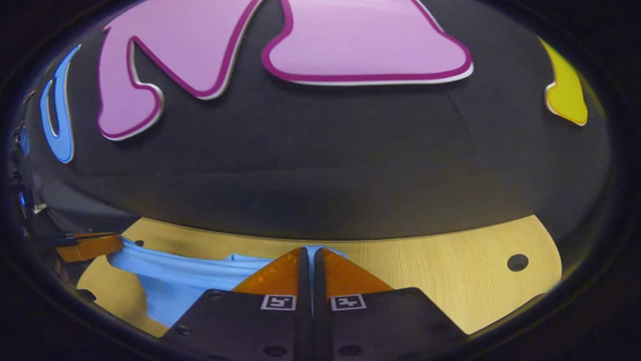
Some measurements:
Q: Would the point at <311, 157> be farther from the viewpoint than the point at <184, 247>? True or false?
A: False.
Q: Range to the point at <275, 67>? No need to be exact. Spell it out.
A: Eleven centimetres.
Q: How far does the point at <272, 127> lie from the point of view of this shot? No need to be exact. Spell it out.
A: Sixteen centimetres.
